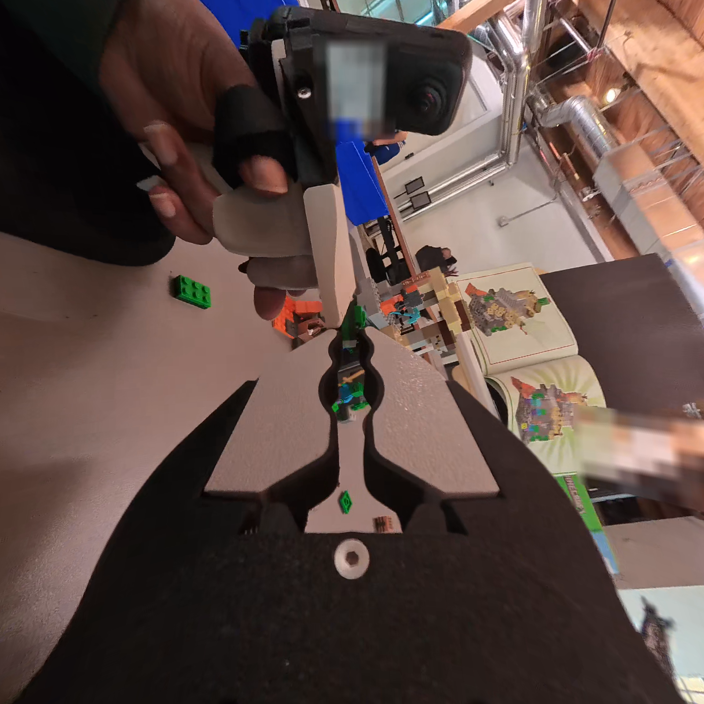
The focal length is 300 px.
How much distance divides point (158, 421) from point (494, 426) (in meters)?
0.17

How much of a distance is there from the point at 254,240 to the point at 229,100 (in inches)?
2.06

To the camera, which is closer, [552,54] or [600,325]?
[600,325]

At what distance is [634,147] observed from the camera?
8.980ft

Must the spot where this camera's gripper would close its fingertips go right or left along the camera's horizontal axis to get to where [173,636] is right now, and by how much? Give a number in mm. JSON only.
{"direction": "left", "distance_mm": 25}

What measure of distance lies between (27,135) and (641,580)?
5.63 meters

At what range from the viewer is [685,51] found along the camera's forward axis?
101.51 inches

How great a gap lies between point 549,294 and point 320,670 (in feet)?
2.12

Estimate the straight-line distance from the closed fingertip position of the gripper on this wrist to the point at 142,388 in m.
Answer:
0.12

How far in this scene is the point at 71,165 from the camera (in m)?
0.15

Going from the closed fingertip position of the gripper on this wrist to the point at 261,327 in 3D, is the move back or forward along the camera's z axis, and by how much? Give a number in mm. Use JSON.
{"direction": "forward", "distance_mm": 135}

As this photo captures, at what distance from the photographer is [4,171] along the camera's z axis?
4.78 inches

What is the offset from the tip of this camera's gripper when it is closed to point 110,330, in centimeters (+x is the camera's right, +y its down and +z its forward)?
(-12.7, -0.3, 1.2)

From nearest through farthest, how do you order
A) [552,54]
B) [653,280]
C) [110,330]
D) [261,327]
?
1. [110,330]
2. [261,327]
3. [653,280]
4. [552,54]

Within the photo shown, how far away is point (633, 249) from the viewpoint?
349.4 cm

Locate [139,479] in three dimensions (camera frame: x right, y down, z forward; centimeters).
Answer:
(-10.4, 6.3, 14.5)

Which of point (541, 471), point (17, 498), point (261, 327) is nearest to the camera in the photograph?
point (541, 471)

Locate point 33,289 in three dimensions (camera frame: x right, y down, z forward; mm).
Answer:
(-142, -28, 132)

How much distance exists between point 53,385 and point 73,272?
0.06 metres

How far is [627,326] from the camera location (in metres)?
0.53

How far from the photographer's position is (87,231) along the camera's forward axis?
0.15 meters

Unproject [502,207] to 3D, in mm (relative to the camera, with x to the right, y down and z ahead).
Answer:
(2437, -2336, 4782)

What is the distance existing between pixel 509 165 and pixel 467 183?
2.069ft

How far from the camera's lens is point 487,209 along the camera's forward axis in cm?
488.1

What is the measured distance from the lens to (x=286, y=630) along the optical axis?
0.138ft

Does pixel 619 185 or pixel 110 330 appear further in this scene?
pixel 619 185

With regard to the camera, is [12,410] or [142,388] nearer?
[12,410]
